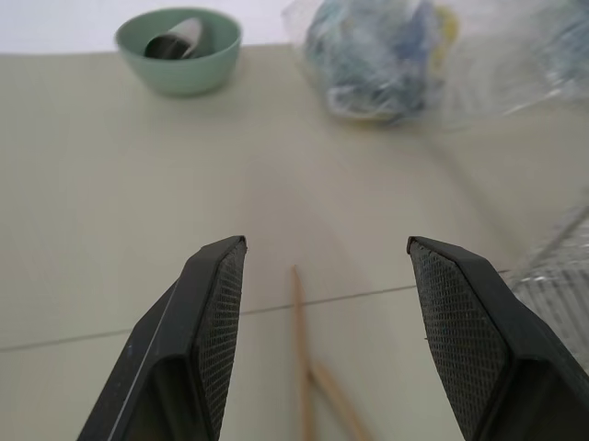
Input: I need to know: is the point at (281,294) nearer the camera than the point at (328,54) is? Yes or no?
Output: yes
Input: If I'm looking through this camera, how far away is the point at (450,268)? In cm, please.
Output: 7.8
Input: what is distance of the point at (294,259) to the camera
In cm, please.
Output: 28.3
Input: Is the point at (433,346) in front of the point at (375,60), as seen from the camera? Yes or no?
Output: yes
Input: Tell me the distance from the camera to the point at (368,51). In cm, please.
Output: 39.7
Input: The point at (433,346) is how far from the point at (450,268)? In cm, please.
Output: 2.3
